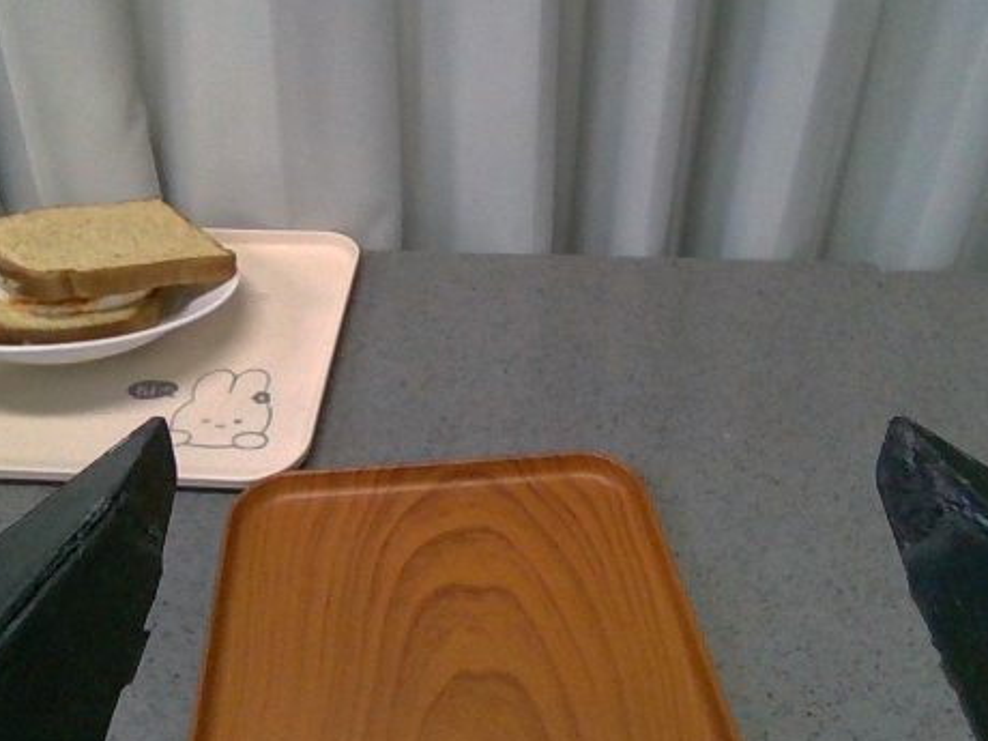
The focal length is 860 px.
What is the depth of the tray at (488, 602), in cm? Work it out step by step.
Physical span ≈ 22.1 cm
Edge pixels: (215, 602), (688, 602)
Apparent span = 688 - 215 = 473 px
Distance from the camera = focal length · physical span / apparent span = 860 · 22.1 / 473 = 40.2 cm
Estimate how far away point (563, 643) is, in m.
0.385
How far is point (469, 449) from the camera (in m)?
0.500
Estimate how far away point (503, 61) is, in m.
0.619
